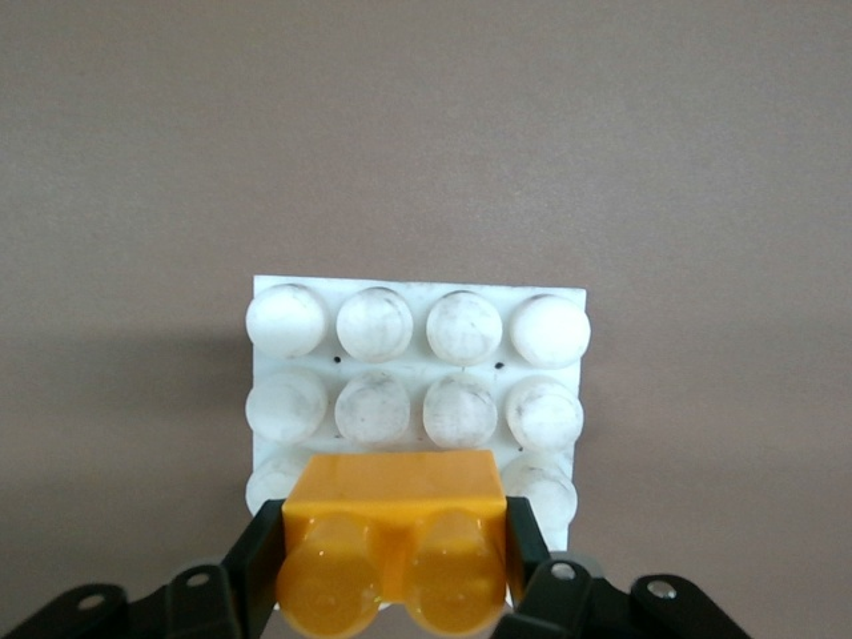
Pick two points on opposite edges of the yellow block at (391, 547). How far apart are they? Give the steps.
True size ≈ 4.2 cm
Opposite edges: (389, 454), (393, 603)
Apparent size = sqrt((393 - 389)^2 + (603 - 454)^2) = 149 px
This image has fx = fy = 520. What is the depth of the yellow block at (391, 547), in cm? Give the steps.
Depth = focal length * true size / apparent size = 520 * 4.2 / 149 = 14.7 cm
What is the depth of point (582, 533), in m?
0.216
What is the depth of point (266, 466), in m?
0.196
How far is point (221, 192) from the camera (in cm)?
19.8
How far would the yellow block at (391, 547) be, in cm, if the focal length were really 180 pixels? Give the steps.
Depth = focal length * true size / apparent size = 180 * 4.2 / 149 = 5.1 cm
